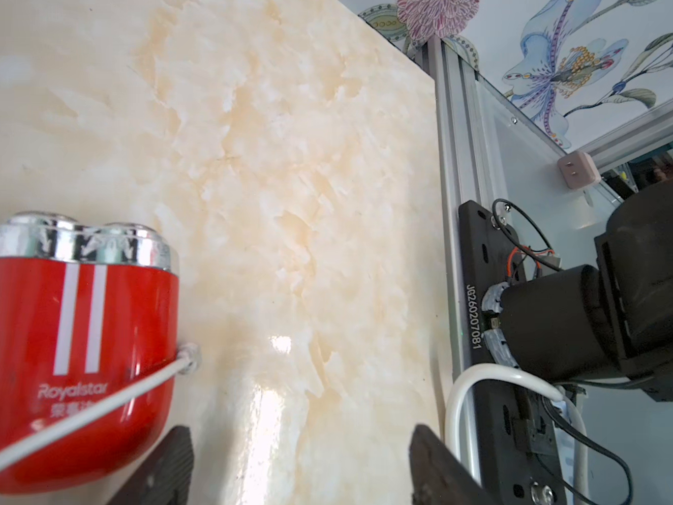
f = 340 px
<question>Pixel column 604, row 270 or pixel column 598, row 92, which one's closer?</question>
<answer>pixel column 604, row 270</answer>
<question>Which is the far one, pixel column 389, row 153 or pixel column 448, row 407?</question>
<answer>pixel column 389, row 153</answer>
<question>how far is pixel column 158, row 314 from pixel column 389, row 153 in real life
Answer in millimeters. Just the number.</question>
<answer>205</answer>
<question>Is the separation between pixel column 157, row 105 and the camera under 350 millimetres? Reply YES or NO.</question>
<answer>YES</answer>
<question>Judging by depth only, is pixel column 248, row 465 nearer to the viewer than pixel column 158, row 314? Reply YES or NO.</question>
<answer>NO</answer>
